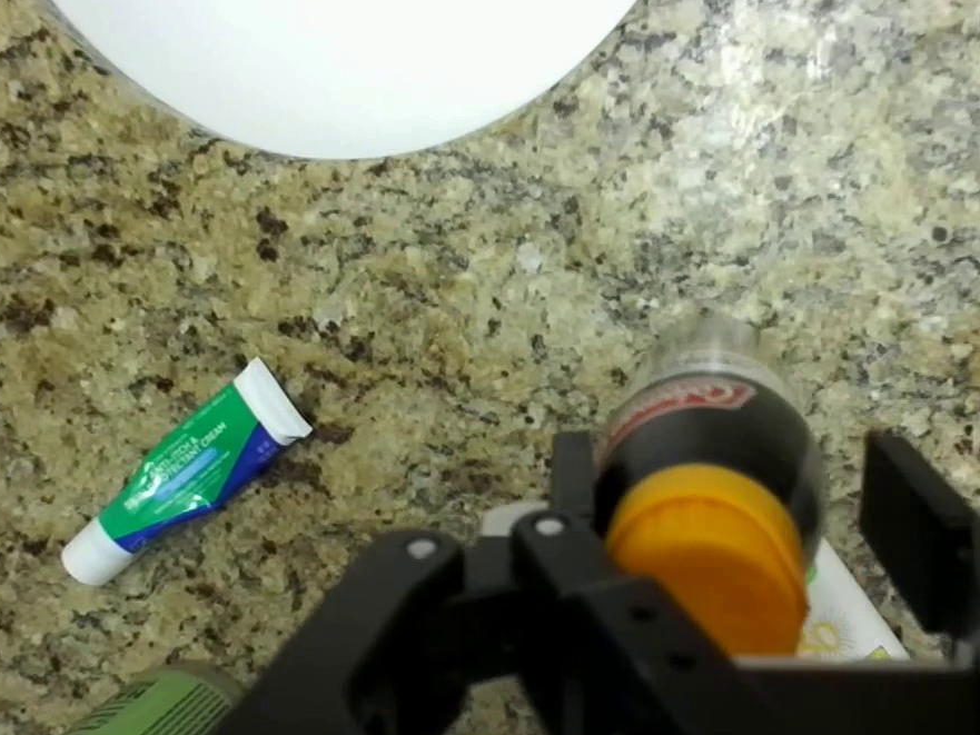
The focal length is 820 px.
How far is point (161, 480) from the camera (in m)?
0.326
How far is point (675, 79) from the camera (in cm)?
28.9
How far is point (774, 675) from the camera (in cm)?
9.4
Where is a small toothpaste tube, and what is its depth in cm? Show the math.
Position in the image: (226, 443)
Opposite edges: (70, 573), (285, 393)
Apparent size = sqrt((285 - 70)^2 + (573 - 393)^2) = 280 px
Real size ≈ 11.6 cm
Distance = focal length * real size / apparent size = 820 * 11.6 / 280 = 34.0 cm
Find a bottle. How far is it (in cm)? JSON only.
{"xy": [725, 556], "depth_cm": 12.2}
